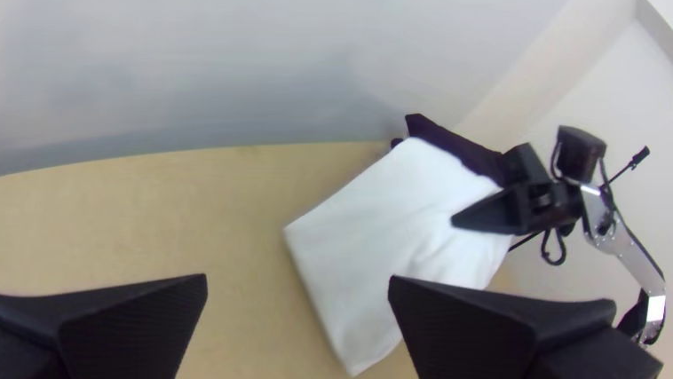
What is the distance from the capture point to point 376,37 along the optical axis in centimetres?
60.1

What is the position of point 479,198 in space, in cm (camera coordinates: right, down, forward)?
(15.5, 0.8, 30.5)

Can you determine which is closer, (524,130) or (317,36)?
(317,36)

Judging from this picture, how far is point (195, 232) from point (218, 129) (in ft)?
1.021

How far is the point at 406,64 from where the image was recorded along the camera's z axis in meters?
0.717

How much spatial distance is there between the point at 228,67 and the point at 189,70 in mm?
73

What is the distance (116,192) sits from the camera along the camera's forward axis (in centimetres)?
35.8

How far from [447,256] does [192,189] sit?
364 mm

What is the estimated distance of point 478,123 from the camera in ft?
4.103

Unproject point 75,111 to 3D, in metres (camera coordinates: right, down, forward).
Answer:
(-0.456, -0.150, 0.384)

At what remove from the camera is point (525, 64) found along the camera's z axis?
956 millimetres

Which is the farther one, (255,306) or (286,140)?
(286,140)

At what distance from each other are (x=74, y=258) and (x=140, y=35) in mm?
344

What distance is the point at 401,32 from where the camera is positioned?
0.614 meters

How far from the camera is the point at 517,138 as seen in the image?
67.35 inches

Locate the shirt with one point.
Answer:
[389,244]

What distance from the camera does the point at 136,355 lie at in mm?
54

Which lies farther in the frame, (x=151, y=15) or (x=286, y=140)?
(x=286, y=140)
